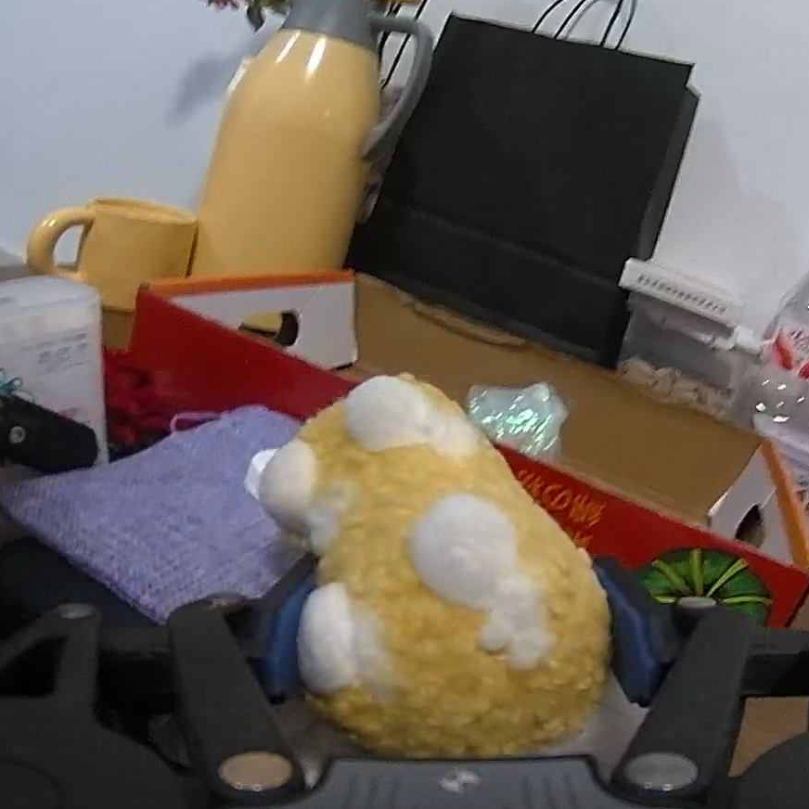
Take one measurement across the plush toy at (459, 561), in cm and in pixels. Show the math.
Actual size ≈ 4.6 cm
Edges: (309, 597), (567, 537)
Size in the image = √((567 − 309)² + (597 − 537)²) = 265 px
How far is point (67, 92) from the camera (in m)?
0.960
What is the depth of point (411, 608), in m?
0.107
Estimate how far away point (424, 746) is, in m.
0.103
